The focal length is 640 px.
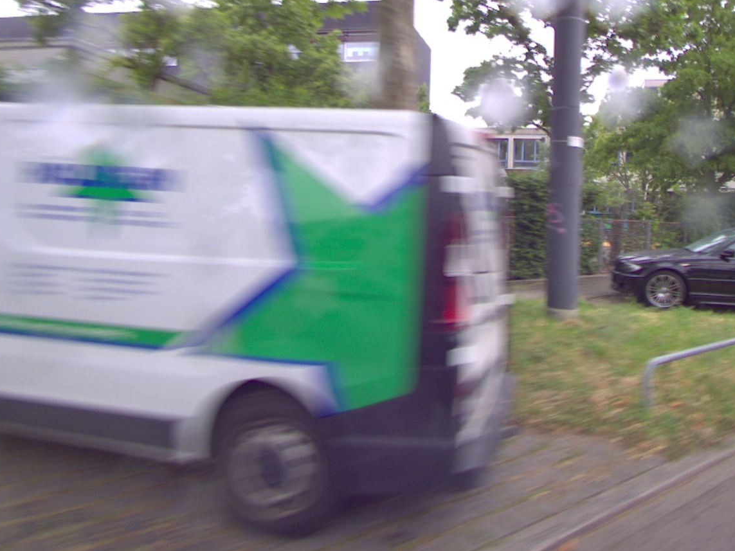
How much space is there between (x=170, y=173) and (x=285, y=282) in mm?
763

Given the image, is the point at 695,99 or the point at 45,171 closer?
the point at 45,171

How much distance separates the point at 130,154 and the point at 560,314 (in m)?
5.96

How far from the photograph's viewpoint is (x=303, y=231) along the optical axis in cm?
286

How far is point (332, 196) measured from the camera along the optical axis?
111 inches

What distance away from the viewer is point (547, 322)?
24.7 ft

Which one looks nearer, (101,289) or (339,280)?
(339,280)

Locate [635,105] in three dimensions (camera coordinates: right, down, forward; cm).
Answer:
(938, -574, 2140)

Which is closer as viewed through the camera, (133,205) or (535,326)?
(133,205)

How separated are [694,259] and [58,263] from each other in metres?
9.21

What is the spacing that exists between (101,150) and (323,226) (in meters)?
1.23

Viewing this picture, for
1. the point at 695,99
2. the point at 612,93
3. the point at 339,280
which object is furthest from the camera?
the point at 612,93

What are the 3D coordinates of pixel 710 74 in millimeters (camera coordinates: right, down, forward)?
(9605, -5398, 16858)

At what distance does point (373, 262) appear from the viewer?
2765 mm

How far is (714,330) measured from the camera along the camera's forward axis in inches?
296

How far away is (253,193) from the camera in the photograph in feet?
9.61

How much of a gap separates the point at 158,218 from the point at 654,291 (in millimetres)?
9242

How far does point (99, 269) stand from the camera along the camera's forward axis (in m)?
3.19

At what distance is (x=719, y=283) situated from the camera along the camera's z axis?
9599 mm

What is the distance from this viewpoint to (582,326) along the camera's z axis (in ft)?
24.1

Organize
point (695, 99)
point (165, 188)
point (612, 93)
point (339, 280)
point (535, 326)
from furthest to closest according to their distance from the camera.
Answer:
point (612, 93) > point (695, 99) > point (535, 326) > point (165, 188) > point (339, 280)

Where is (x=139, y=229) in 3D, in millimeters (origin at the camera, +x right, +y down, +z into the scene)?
(-1078, -216, 3118)

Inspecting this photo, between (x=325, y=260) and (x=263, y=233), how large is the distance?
1.06 feet
